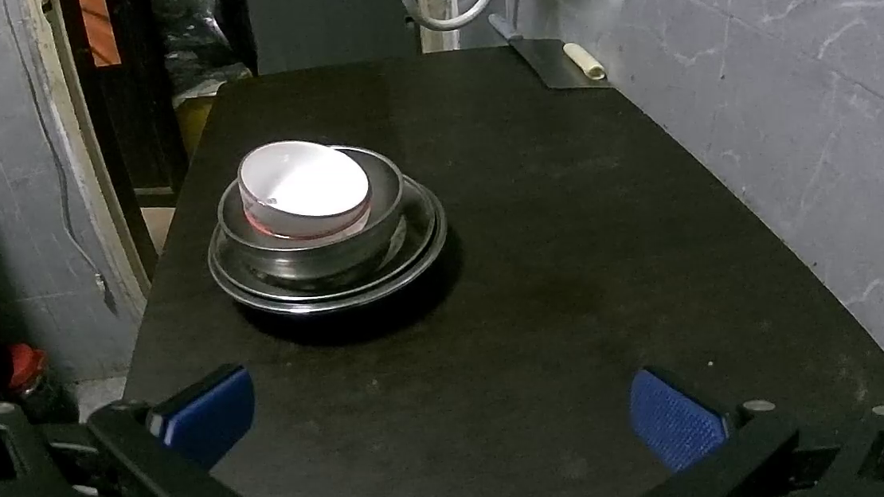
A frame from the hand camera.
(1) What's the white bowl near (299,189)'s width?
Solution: 3.3 inches
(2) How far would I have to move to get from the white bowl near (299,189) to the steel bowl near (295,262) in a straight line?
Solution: 1.9 inches
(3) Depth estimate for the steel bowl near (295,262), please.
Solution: 13.9 inches
